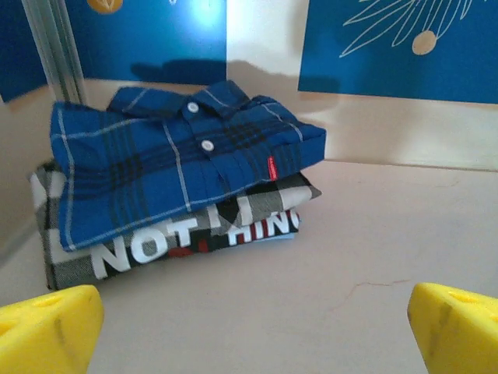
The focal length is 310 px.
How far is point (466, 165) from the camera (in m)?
0.584
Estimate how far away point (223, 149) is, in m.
0.315
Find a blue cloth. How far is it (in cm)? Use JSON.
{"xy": [137, 167], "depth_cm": 31.1}
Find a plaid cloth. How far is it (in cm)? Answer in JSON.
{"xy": [156, 241], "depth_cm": 29.9}
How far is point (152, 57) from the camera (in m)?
0.508
